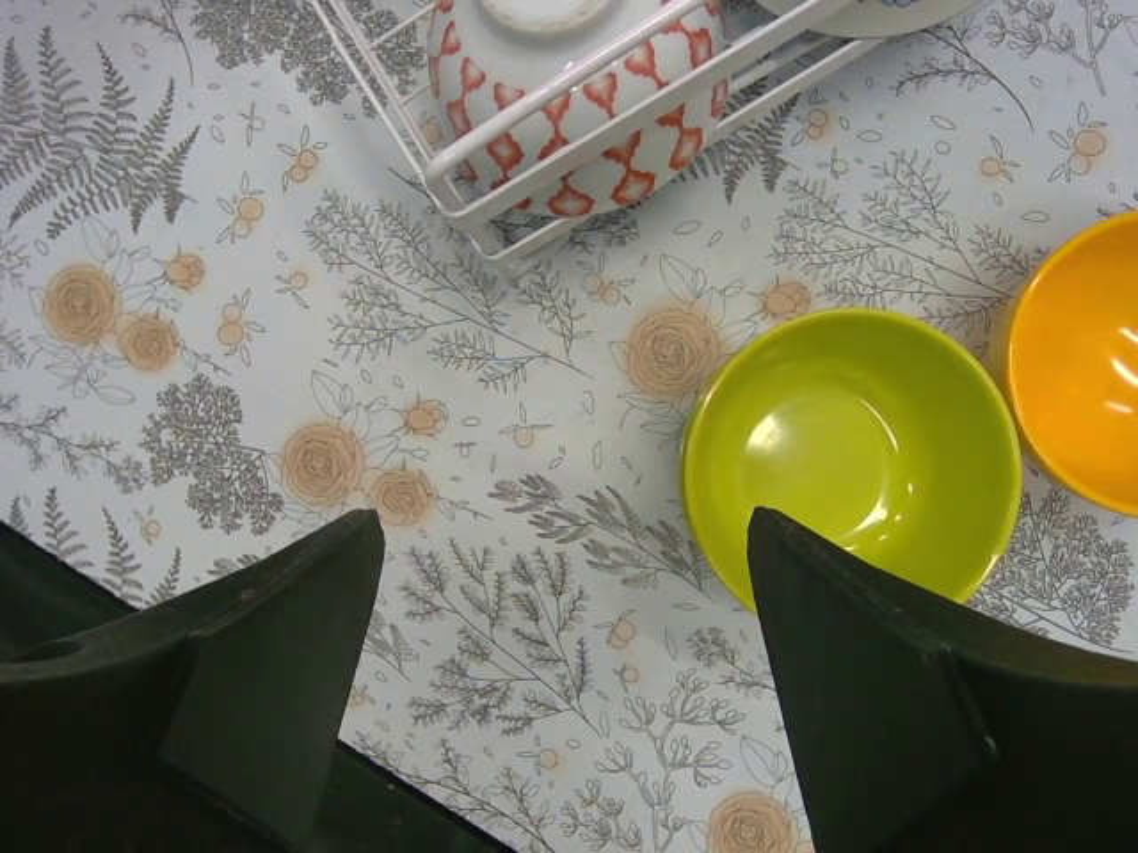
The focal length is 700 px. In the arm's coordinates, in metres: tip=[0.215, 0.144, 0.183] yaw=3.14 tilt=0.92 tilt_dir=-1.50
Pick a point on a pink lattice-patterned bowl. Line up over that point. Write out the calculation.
Pink lattice-patterned bowl: pixel (495, 48)
Where the gripper would land: (604, 493)
Offset right in the picture ≈ -0.029 m
Offset up in the picture ≈ 0.146 m
Picture right, in the arm's axes = (cos(yaw), sin(yaw)) = (cos(3.14), sin(3.14)) = (-1.000, 0.002)
Picture up, in the arm's axes = (-sin(yaw), cos(yaw)) = (-0.002, -1.000)
Move = offset right · picture right + offset up · picture up = -0.029 · (-1.000, 0.002) + 0.146 · (-0.002, -1.000) = (0.029, -0.146) m
Goal = tip + move = (0.215, 0.144) + (0.029, -0.146) = (0.244, -0.002) m
Distance to move = √(0.029² + (-0.146)²) = 0.149 m
Lined up before the move (within 0.02 m)? 0.149 ≥ 0.02, so no
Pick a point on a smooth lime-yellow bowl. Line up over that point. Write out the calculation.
Smooth lime-yellow bowl: pixel (856, 422)
Where the gripper would land: (604, 493)
Offset right in the picture ≈ 0.102 m
Offset up in the picture ≈ 0.030 m
Picture right, in the arm's axes = (cos(yaw), sin(yaw)) = (cos(3.14), sin(3.14)) = (-1.000, 0.002)
Picture up, in the arm's axes = (-sin(yaw), cos(yaw)) = (-0.002, -1.000)
Move = offset right · picture right + offset up · picture up = 0.102 · (-1.000, 0.002) + 0.030 · (-0.002, -1.000) = (-0.102, -0.030) m
Goal = tip + move = (0.215, 0.144) + (-0.102, -0.030) = (0.113, 0.114) m
Distance to move = √((-0.102)² + (-0.030)²) = 0.106 m
Lined up before the move (within 0.02 m)? 0.106 ≥ 0.02, so no
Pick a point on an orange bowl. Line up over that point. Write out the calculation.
Orange bowl: pixel (1073, 345)
Where the gripper would land: (604, 493)
Offset right in the picture ≈ 0.197 m
Offset up in the picture ≈ 0.063 m
Picture right, in the arm's axes = (cos(yaw), sin(yaw)) = (cos(3.14), sin(3.14)) = (-1.000, 0.002)
Picture up, in the arm's axes = (-sin(yaw), cos(yaw)) = (-0.002, -1.000)
Move = offset right · picture right + offset up · picture up = 0.197 · (-1.000, 0.002) + 0.063 · (-0.002, -1.000) = (-0.197, -0.063) m
Goal = tip + move = (0.215, 0.144) + (-0.197, -0.063) = (0.018, 0.081) m
Distance to move = √((-0.197)² + (-0.063)²) = 0.207 m
Lined up before the move (within 0.02 m)? 0.207 ≥ 0.02, so no
